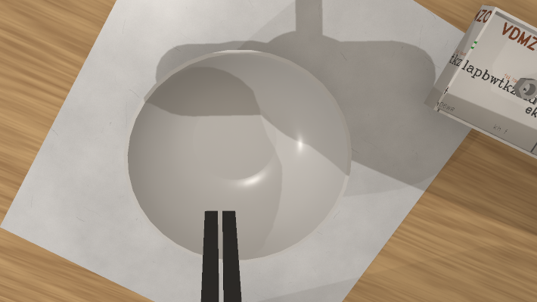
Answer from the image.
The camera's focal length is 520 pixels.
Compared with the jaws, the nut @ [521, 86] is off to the right.
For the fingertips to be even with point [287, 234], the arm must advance 268 mm.
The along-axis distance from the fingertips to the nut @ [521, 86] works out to 308 mm.
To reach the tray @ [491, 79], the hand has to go right.
